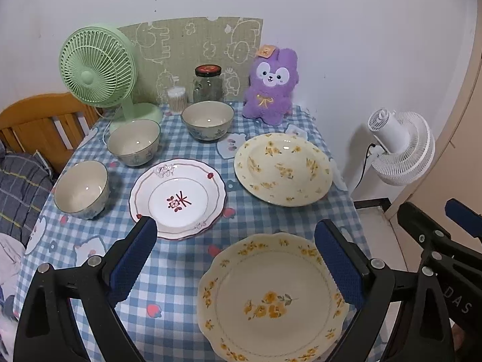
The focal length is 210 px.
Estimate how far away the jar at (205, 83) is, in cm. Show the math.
True span ≈ 7.7 cm
Edge pixels: (193, 84), (222, 82)
Span in the image = √((222 − 193)² + (84 − 82)²) = 29 px
Distance from the camera = focal length × true span / span in the image = 210 × 7.7 / 29 = 55.8 cm
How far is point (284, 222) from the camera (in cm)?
34.3
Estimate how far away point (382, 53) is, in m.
0.502
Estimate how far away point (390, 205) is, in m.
1.108
